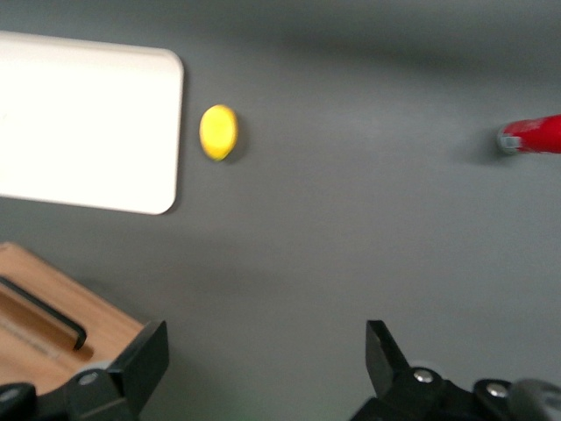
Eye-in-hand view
Is a dark handle visible? Reply YES or NO.
YES

